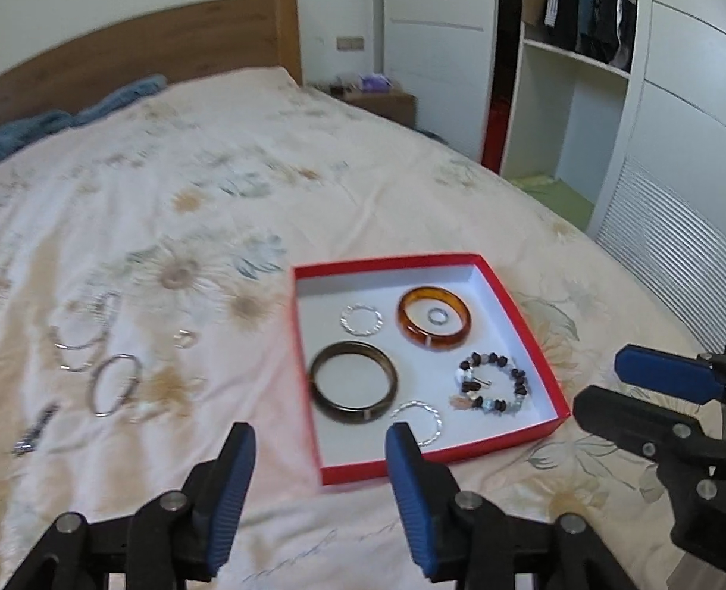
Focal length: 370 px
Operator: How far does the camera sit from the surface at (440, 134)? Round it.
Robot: 169 centimetres.
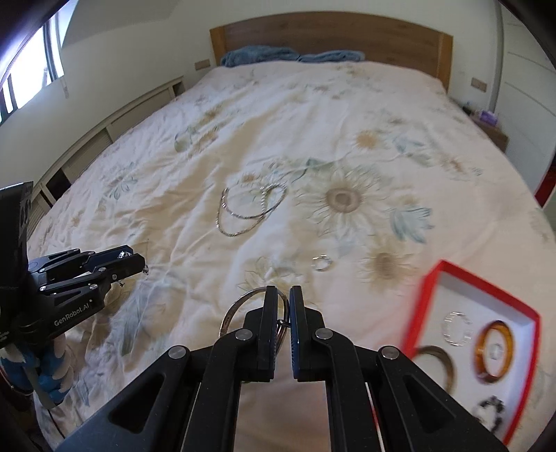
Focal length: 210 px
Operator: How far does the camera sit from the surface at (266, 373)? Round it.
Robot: 7 centimetres.
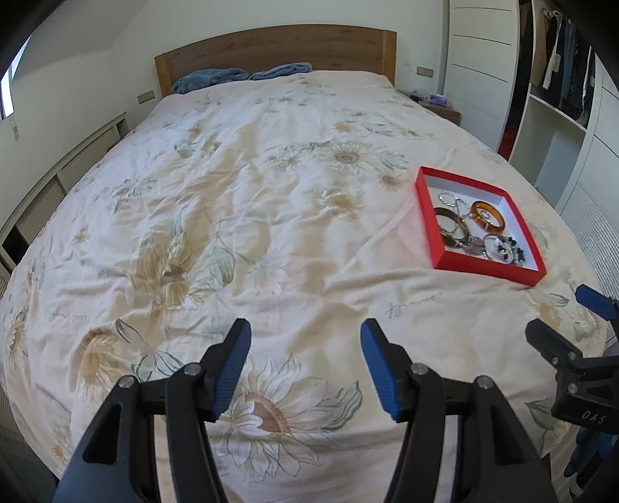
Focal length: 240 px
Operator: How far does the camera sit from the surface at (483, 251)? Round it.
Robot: 29 centimetres.
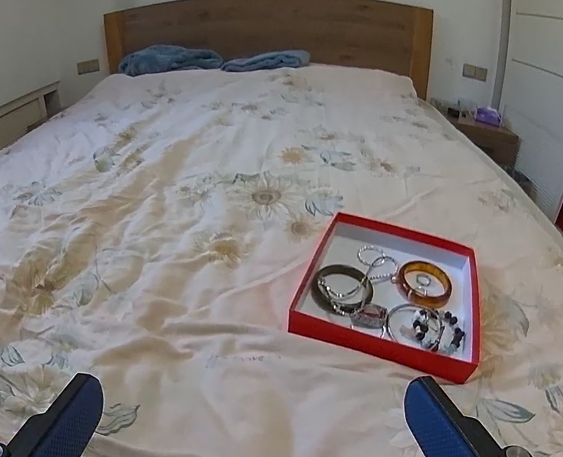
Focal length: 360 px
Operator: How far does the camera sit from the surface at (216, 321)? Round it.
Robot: 38 centimetres.
